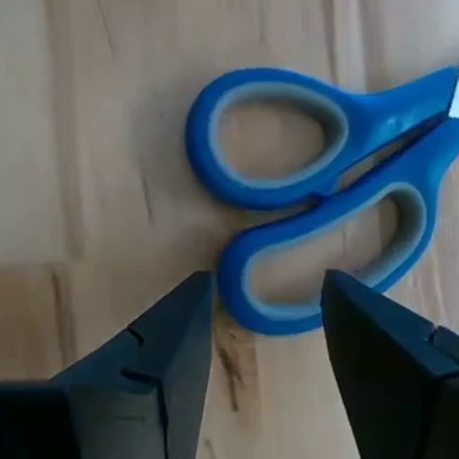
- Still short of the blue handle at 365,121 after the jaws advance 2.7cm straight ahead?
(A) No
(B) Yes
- (B)
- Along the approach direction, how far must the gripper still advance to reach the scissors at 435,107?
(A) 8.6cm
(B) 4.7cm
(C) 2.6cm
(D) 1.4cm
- (B)
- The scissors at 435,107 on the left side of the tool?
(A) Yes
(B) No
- (B)
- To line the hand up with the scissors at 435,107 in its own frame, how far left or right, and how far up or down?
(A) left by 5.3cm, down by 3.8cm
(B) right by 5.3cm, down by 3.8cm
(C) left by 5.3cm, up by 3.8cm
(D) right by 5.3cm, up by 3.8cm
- (D)
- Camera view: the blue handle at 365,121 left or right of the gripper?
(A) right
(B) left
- (A)
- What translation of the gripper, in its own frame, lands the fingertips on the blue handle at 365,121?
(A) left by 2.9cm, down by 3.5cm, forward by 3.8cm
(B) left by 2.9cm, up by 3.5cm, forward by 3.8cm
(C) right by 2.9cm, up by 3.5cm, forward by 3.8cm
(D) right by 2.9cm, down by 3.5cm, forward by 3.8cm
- (C)
